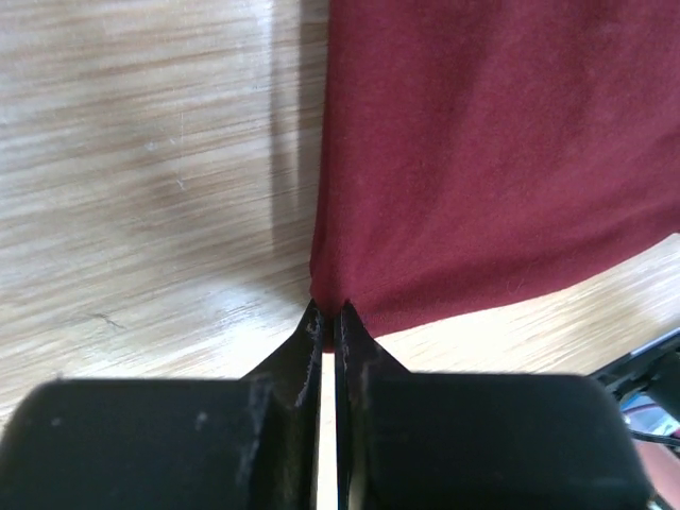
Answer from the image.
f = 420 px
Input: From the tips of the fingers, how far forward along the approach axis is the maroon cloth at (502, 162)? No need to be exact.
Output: About 4 centimetres along the axis.
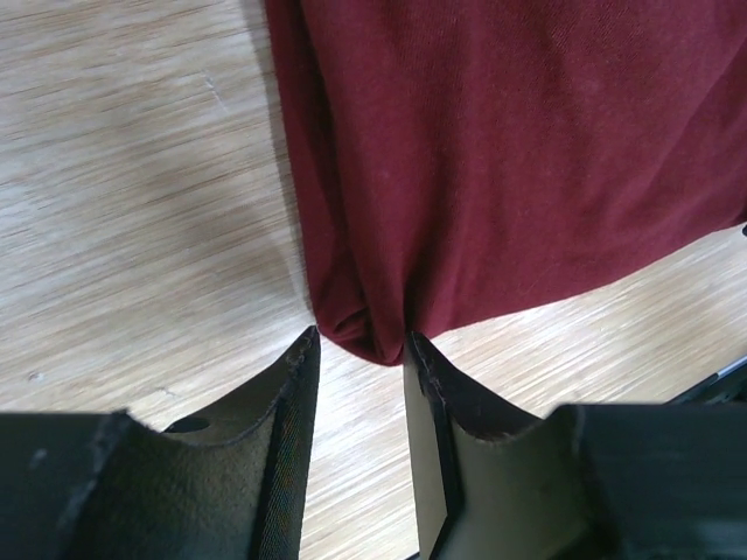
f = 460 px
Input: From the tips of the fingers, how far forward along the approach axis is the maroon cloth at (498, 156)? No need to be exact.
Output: About 5 centimetres along the axis.
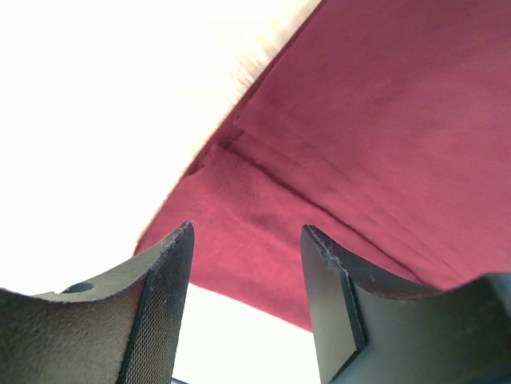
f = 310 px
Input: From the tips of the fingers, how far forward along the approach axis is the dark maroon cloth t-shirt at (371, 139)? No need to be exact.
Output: About 4 centimetres along the axis.
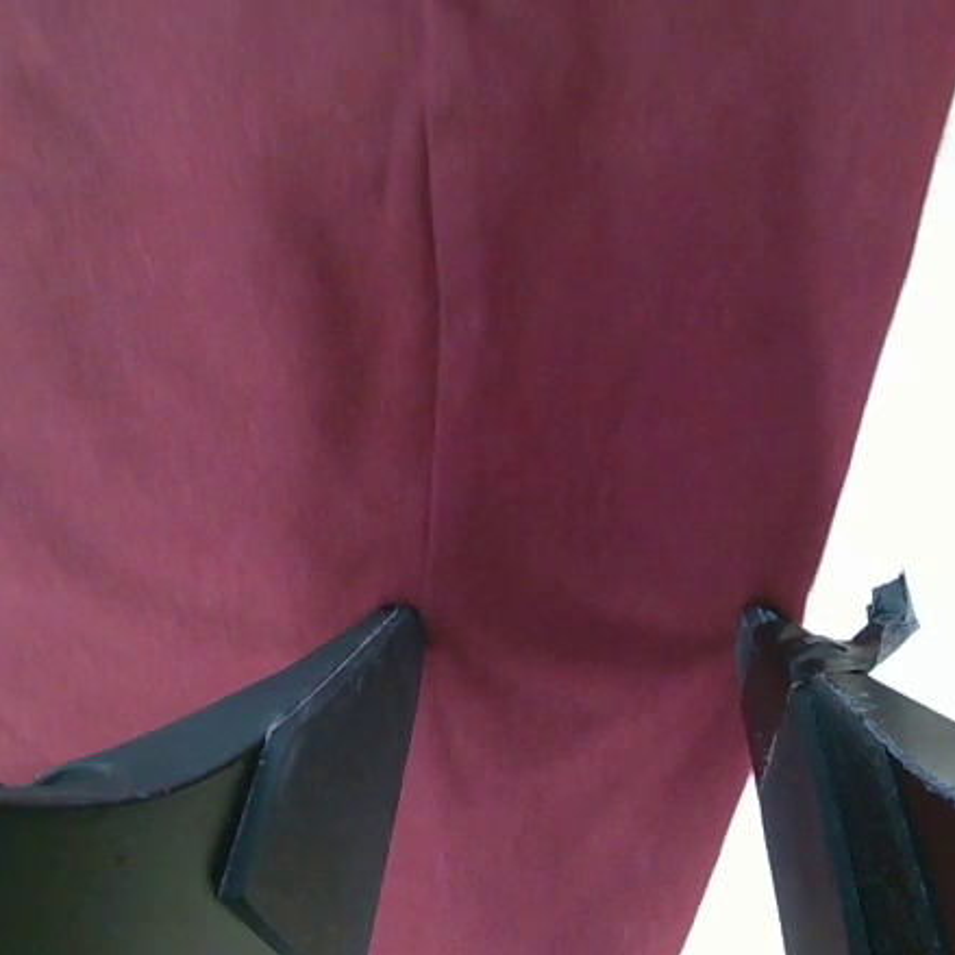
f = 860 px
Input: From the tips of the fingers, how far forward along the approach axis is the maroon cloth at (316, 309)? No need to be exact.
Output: About 3 centimetres along the axis.
